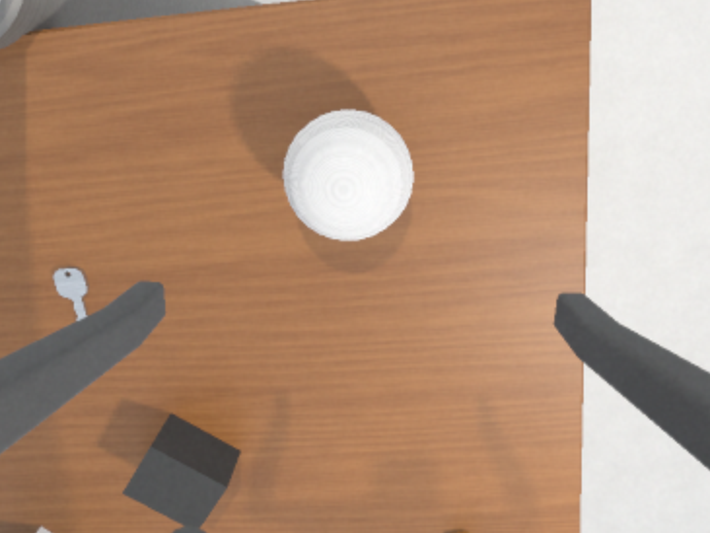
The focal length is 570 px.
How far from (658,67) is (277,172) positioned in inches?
34.92

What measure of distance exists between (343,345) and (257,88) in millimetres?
164

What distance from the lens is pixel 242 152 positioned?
1.058 ft

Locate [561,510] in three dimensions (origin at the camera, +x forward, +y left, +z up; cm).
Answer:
(39.7, -14.0, -16.6)

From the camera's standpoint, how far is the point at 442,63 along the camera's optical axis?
11.80 inches

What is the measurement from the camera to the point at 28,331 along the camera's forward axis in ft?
1.22

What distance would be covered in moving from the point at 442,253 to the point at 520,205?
2.07 inches

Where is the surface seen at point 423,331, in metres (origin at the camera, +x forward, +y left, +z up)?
(0.356, -0.042, -0.040)

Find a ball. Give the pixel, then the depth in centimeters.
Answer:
[349, 176], 25.7 centimeters

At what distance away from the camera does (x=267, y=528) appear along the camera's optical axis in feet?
1.37

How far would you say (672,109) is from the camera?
973 millimetres

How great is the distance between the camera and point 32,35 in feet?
1.00

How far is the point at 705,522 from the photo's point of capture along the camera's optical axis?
4.166ft

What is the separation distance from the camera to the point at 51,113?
32.0cm

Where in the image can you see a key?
(72, 286)

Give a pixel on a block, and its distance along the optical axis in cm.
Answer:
[183, 473], 36.0 cm
